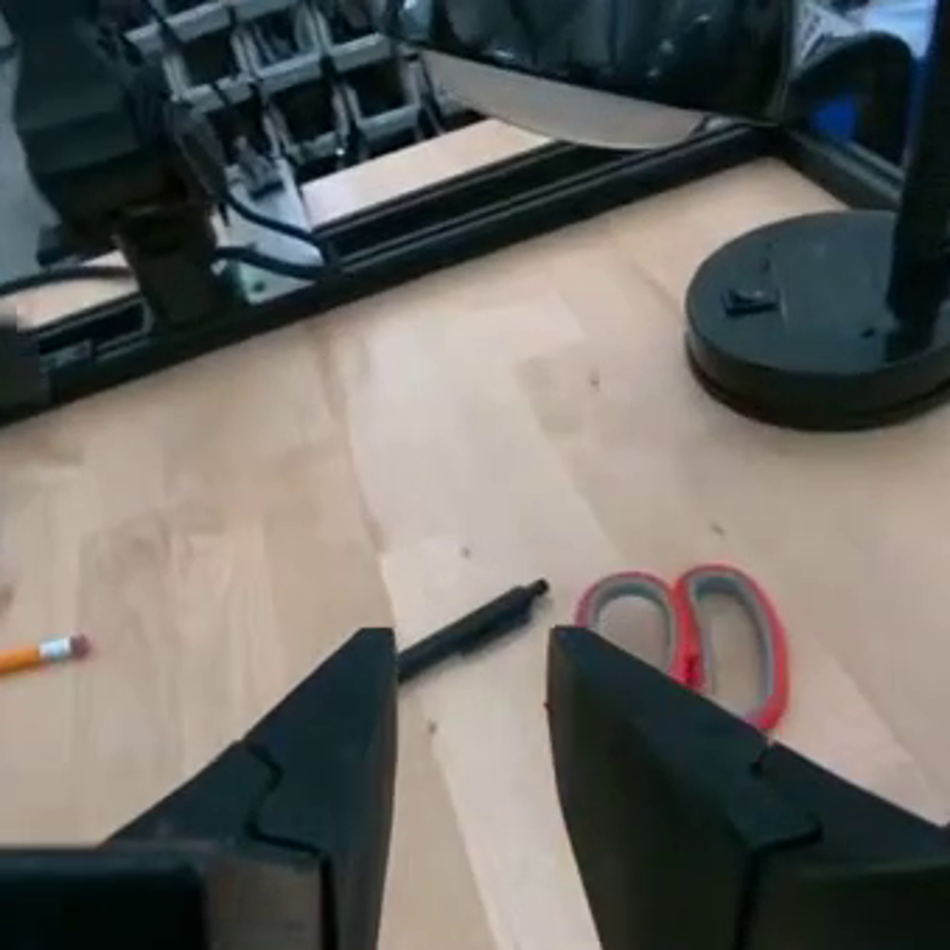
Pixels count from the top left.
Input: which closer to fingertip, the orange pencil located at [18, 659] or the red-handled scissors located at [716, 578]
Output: I'd say the red-handled scissors.
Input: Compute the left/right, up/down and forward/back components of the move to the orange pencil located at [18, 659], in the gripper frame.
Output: Measured from the fingertips in the gripper frame, the orange pencil located at [18, 659] lies 17.2 cm to the left, 14.8 cm down and 25.8 cm forward.
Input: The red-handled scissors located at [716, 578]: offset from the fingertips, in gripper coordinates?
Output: It's 11.3 cm to the right, 8.5 cm down and 20.8 cm forward in the gripper's frame.
